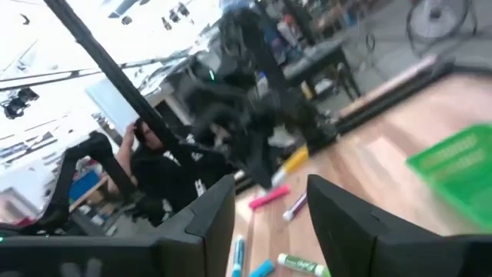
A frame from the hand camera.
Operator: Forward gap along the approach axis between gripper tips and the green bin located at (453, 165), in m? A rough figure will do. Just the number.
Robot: 0.23
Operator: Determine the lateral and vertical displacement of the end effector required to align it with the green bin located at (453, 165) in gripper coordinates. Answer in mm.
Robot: 294 to the right and 107 down
